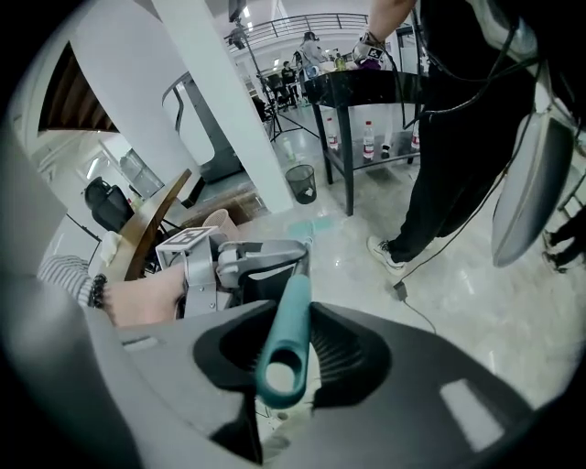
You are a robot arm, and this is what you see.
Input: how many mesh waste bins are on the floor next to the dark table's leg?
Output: one
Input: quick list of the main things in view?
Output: gripper jaws, teal-handled tool, people, dark table, bottles, waste bin, office chair, white pillar, cables
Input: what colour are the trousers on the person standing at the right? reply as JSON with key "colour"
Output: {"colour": "black"}
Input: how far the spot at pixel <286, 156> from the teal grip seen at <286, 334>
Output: 132.0cm.
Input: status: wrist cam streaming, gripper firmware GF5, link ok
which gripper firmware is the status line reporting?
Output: The gripper firmware is GF5.
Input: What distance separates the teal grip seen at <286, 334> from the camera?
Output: 7.6cm.
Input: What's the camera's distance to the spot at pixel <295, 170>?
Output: 107.2cm.
